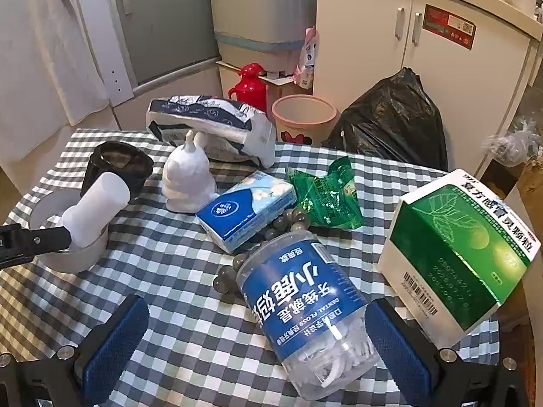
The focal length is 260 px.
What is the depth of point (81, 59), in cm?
71.8
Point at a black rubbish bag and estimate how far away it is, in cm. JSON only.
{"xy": [395, 121], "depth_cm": 58.7}
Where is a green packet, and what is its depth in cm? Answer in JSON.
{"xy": [329, 201], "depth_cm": 20.1}
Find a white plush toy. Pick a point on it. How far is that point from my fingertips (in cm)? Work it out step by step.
Where the fingertips would meet: at (259, 294), depth ~ 12.9 cm
White plush toy: at (189, 185), depth ~ 21.8 cm
Ahead = object depth - fingertip depth = 21.8 - 12.9 = 8.9 cm
Right of the fingertips ~ -6.0 cm
Down from the fingertips ~ -6.8 cm
Straight-line distance = sqrt(ahead**2 + right**2 + down**2) = sqrt(8.9**2 + (-6.0)**2 + (-6.8)**2) = 12.7 cm
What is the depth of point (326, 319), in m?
0.117
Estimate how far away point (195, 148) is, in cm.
21.0
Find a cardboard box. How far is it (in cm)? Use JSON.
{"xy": [459, 250], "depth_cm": 10.9}
